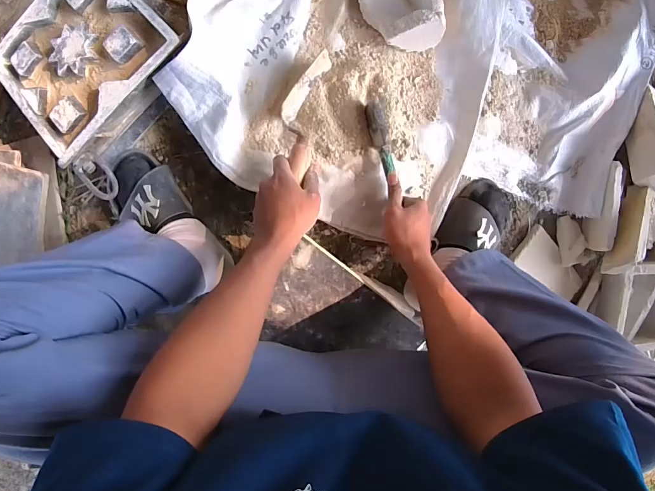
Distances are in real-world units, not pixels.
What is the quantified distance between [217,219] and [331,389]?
32.2 centimetres

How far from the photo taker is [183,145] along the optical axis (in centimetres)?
57.2

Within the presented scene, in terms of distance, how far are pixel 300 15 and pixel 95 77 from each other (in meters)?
0.319

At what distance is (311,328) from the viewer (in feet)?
1.759

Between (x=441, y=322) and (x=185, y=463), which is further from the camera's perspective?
(x=441, y=322)

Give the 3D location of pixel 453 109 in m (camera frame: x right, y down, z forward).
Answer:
(0.213, -0.222, 0.599)

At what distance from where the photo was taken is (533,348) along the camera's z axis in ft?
1.498

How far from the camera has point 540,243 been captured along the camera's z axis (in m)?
0.674

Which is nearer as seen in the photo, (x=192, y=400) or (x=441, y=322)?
(x=192, y=400)

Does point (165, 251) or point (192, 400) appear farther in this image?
point (165, 251)

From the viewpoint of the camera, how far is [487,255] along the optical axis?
576 millimetres

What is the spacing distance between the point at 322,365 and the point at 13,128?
2.176 ft

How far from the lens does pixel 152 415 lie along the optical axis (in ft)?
0.900

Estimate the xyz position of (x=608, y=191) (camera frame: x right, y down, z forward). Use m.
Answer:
(0.553, -0.092, 0.612)

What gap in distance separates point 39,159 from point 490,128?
77.9 centimetres

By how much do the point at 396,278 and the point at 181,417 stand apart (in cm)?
45.1

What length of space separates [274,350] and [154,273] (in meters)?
0.187

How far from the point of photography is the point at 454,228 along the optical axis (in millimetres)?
610

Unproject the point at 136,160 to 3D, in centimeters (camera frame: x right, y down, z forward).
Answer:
(-28.5, -12.5, 52.5)

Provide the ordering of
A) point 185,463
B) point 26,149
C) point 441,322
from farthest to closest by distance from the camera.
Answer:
point 26,149 > point 441,322 > point 185,463

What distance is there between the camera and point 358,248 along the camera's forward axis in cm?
63.5

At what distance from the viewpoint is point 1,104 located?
0.494 m

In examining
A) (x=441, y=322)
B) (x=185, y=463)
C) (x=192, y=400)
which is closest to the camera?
(x=185, y=463)
